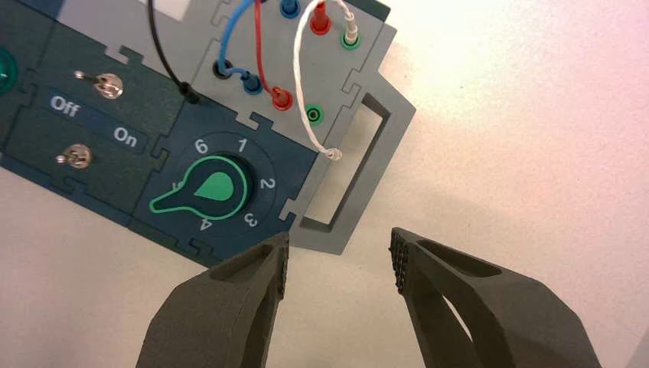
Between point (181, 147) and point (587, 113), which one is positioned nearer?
point (181, 147)

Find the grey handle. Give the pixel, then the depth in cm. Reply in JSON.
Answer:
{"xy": [374, 165], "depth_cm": 22.8}

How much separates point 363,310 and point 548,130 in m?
0.253

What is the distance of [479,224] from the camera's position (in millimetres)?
320

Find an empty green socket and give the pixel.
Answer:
(314, 115)

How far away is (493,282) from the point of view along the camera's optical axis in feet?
0.276

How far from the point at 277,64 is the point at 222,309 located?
18.5 centimetres

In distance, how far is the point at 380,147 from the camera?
0.745ft

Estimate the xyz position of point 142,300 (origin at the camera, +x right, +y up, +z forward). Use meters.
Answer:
(-0.183, -0.120, 0.328)

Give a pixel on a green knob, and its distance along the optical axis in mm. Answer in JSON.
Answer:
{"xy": [210, 188], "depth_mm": 208}

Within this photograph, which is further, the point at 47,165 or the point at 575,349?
the point at 47,165

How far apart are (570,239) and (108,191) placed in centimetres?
41.3

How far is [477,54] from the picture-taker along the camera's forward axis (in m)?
0.305

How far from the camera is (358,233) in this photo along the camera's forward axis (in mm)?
321

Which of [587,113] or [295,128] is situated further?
[587,113]

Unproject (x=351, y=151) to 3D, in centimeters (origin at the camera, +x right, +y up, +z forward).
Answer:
(2.7, 2.9, 31.2)

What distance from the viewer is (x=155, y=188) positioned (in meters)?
0.229

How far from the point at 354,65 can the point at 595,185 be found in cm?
27.7

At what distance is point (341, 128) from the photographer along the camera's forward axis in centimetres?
22.6

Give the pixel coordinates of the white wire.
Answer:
(331, 153)

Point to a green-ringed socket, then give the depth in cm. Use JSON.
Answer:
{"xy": [350, 44], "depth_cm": 22.1}

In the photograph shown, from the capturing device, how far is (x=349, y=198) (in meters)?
0.230
